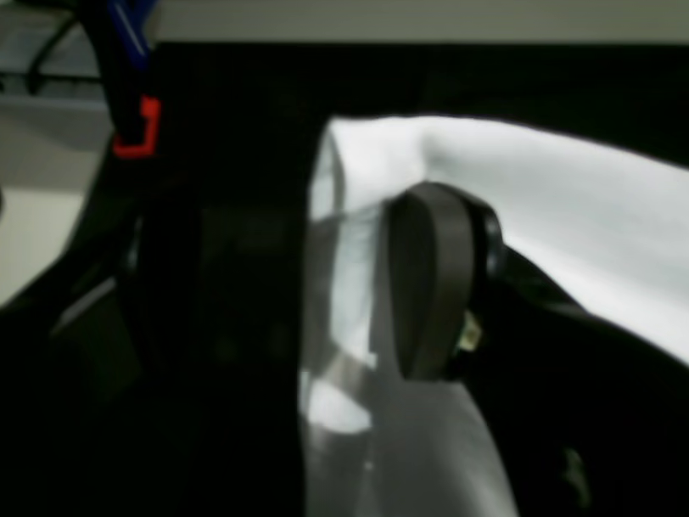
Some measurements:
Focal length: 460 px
Please report the distance between the lens and the red clamp at (153,127). Answer: 35.9 centimeters.
Need depth of the surface at (21,241) from the camera. Answer: 31.7 centimeters.
distance from camera to the surface at (646,154)? Answer: 29.4 centimeters.
Tell me the distance from the camera to the surface at (2,167). Answer: 36.3 centimeters.
How far from the camera would you say the surface at (439,92) is? Answer: 34.1 centimeters.
